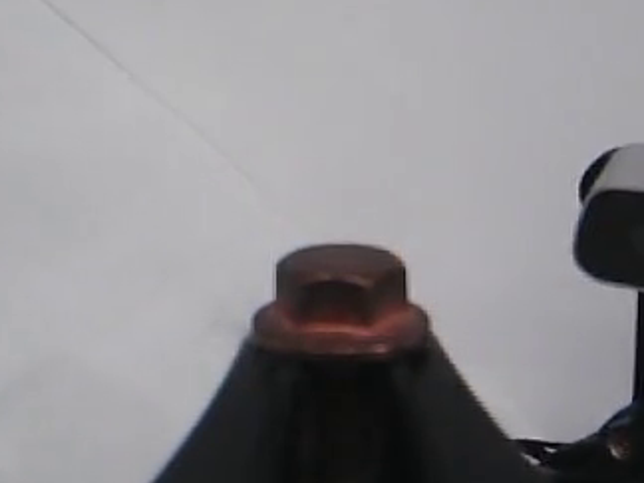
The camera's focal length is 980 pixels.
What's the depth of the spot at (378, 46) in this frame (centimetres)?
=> about 67.1 centimeters
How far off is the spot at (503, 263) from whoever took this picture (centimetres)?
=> about 69.6 centimeters
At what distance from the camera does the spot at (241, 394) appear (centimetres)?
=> about 10.0 centimeters
